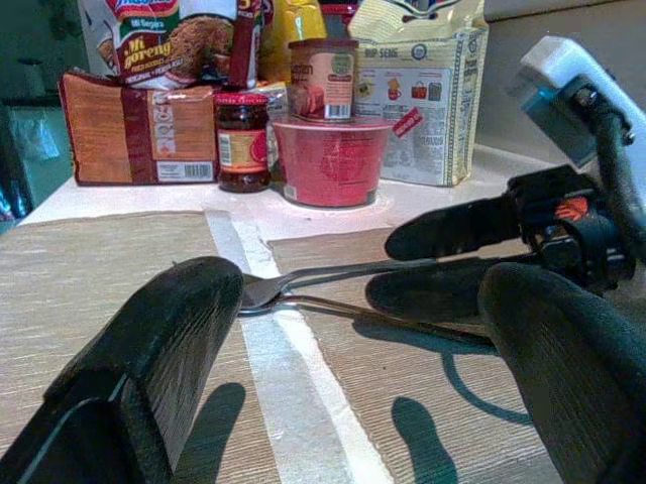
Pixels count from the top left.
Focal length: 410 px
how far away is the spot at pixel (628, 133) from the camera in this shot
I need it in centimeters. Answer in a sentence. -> The spot at pixel (628, 133) is at a depth of 14.3 cm.
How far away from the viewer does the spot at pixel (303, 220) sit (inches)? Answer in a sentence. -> The spot at pixel (303, 220) has a depth from the camera of 15.2 in.
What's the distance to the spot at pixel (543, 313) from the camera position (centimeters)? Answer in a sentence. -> The camera is separated from the spot at pixel (543, 313) by 7.8 cm.
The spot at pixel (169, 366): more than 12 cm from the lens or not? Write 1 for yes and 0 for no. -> 0
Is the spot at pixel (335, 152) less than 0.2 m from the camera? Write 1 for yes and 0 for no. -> 0
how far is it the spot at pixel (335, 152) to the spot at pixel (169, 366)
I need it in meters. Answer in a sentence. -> From the spot at pixel (335, 152) to the spot at pixel (169, 366) it is 0.337 m.
